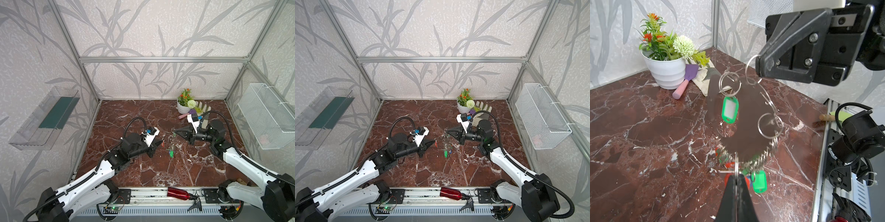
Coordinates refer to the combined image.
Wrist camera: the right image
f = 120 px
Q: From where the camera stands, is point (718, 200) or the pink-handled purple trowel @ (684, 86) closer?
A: point (718, 200)
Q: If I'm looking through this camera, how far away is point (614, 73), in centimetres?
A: roughly 46.8 cm
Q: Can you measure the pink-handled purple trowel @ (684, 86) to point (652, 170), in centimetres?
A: roughly 28.3 cm
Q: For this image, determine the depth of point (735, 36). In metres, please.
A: roughly 0.735 m
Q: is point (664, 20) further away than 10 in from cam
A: yes
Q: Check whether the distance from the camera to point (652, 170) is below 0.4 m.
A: yes
